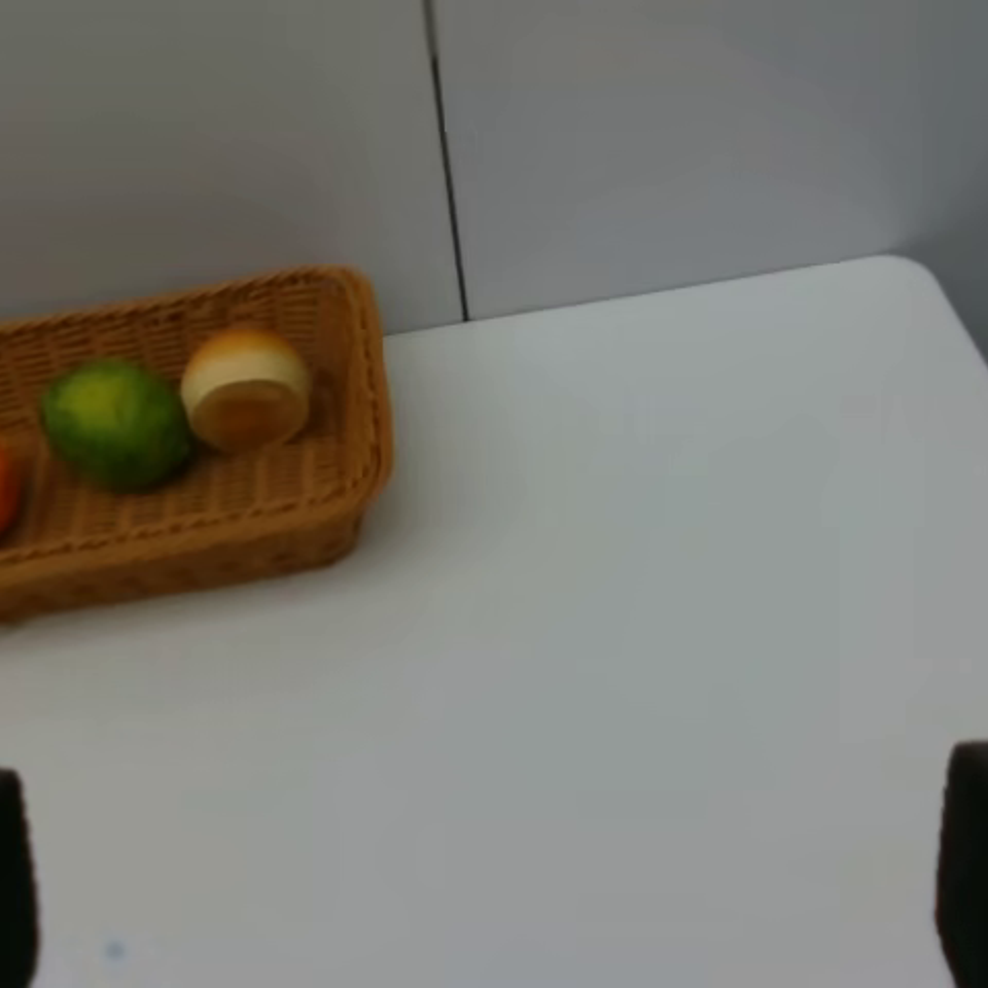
Does hugging the right side of the frame give less or more clearance from the green fruit seen at (112,420) than hugging the left side?
[A] more
[B] less
A
Suppose I mirror this picture across its vertical axis. Would the tan basket seen at (272,513) then appear on the left or right?
[A] right
[B] left
A
